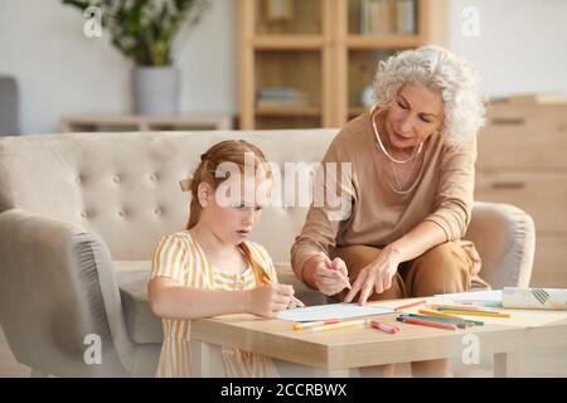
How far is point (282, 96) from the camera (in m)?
7.079
